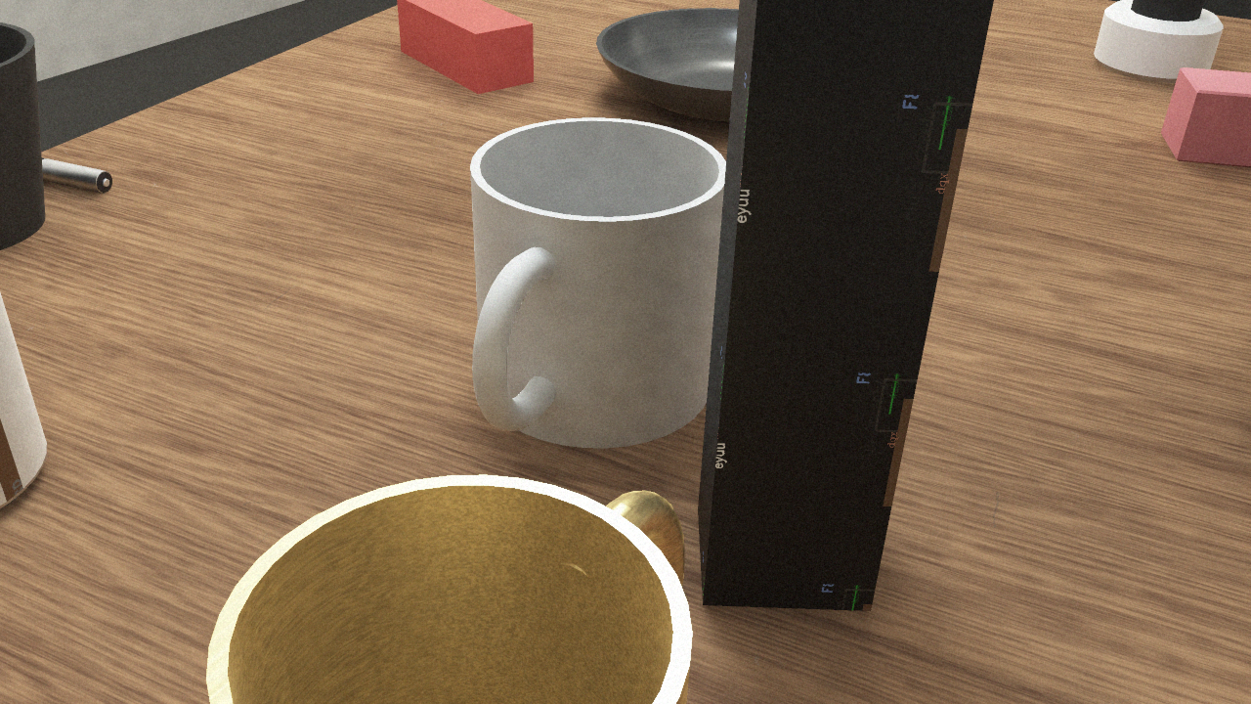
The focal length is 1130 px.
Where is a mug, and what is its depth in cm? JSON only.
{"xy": [594, 279], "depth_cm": 33.9}
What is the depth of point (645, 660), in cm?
20.2
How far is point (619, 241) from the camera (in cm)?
33.3
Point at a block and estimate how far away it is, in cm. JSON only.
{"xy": [468, 42], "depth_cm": 64.1}
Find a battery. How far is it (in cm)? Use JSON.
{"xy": [76, 176], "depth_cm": 52.2}
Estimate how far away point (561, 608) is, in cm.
21.7
